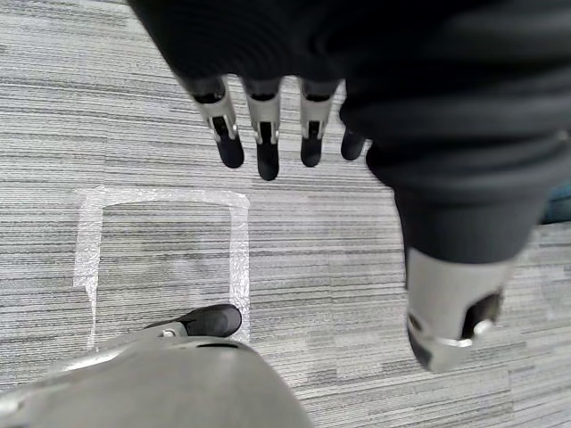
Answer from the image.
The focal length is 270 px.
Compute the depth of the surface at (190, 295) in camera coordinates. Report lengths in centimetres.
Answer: 54.1 centimetres
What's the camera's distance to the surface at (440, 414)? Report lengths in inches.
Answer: 25.0 inches
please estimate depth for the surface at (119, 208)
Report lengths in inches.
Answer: 21.0 inches
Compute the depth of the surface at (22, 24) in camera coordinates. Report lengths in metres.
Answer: 0.534 metres
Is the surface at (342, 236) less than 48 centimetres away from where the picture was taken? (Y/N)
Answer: N
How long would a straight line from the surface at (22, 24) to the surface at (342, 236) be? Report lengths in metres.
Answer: 0.809 metres
